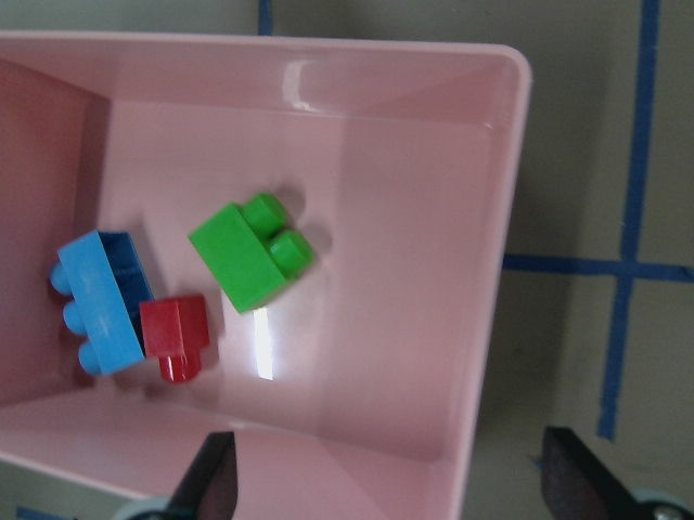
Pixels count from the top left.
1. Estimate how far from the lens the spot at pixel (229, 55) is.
25.2 centimeters
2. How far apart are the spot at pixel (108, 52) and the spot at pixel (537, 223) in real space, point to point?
27.0 centimeters
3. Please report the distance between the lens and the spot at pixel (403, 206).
33.5 centimeters
